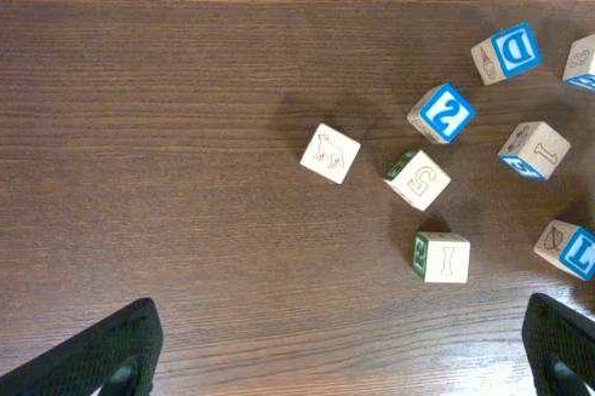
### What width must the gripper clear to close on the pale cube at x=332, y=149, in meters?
That'd be about 0.030 m.

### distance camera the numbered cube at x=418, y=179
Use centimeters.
The numbered cube at x=418, y=179 sits about 26.6 cm away.

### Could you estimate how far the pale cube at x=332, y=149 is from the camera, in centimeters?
It's 25.8 cm away.

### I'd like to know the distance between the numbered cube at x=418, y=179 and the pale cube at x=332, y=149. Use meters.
About 0.062 m, straight-line.

